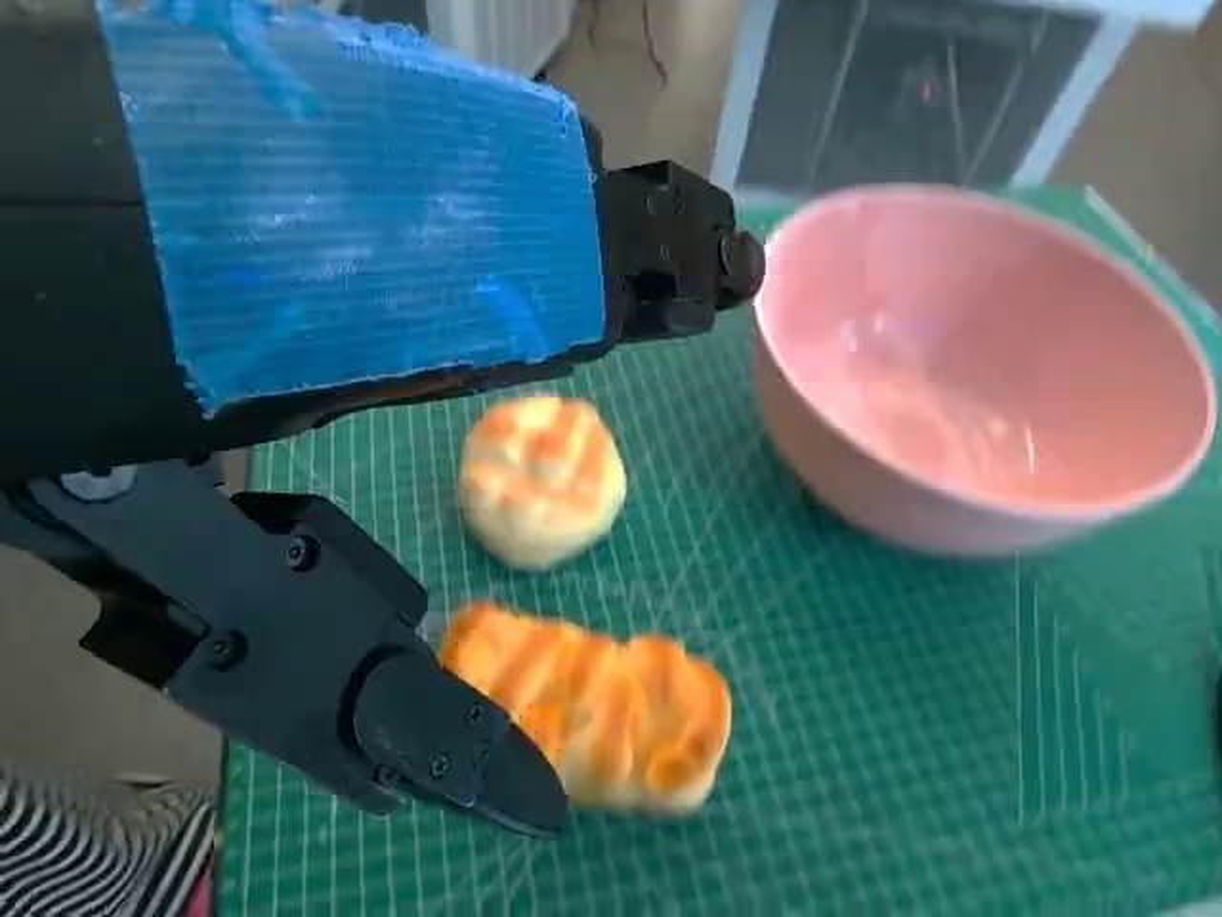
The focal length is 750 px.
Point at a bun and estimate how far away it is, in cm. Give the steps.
Location: (545, 478)
Opposite edges: (542, 398), (542, 568)
Apparent size = 568 - 398 = 170 px
Physical size ≈ 7.6 cm
Distance = focal length × physical size / apparent size = 750 × 7.6 / 170 = 33.5 cm
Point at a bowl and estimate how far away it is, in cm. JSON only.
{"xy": [984, 392], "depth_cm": 40.2}
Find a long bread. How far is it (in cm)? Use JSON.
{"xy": [596, 703], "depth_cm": 26.3}
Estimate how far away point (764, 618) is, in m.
0.333
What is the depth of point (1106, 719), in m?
0.315
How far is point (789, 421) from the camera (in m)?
0.318
